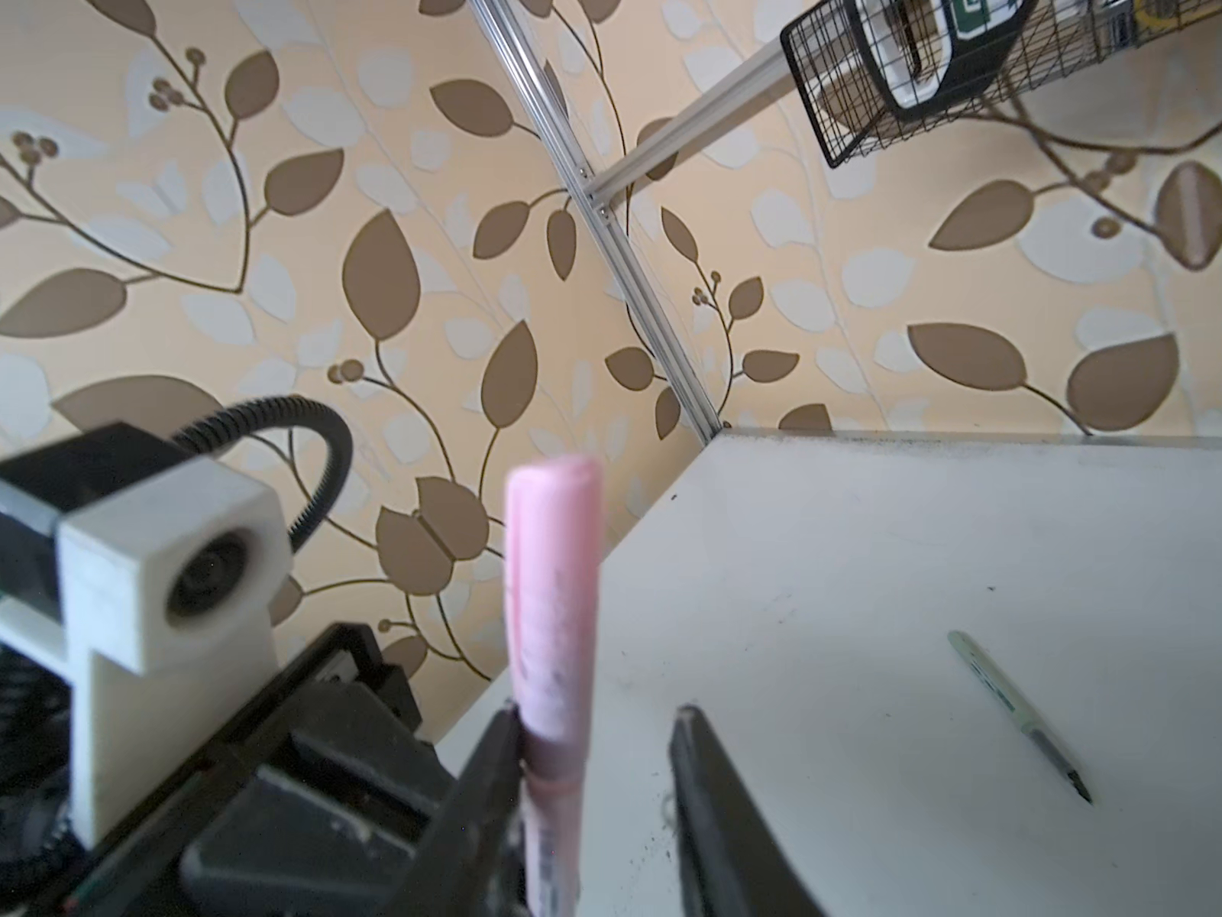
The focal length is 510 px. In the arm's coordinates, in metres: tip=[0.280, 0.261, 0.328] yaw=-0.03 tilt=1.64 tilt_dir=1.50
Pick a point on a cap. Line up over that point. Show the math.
Cap: pixel (554, 604)
Going straight down, the gripper lands at: (595, 741)
Offset right in the picture ≈ 0.013 m (as if seen from straight overhead; perspective puts the point's pixel left of the landing spot)
Offset up in the picture ≈ -0.008 m (as if seen from straight overhead; perspective puts the point's pixel above the landing spot)
Picture right, in the arm's axes = (cos(yaw), sin(yaw)) = (cos(-0.03), sin(-0.03)) = (1.000, -0.030)
Picture up, in the arm's axes = (-sin(yaw), cos(yaw)) = (0.030, 1.000)
Move = offset right × picture right + offset up × picture up = 0.013 × (1.000, -0.030) + (-0.008) × (0.030, 1.000) = (0.013, -0.008) m
Target = tip + move = (0.280, 0.261) + (0.013, -0.008) = (0.293, 0.253) m
Length of the move = √(0.013² + (-0.008)²) = 0.015 m
Lined up to begin with (within 0.02 m)? 0.015 < 0.02, so yes
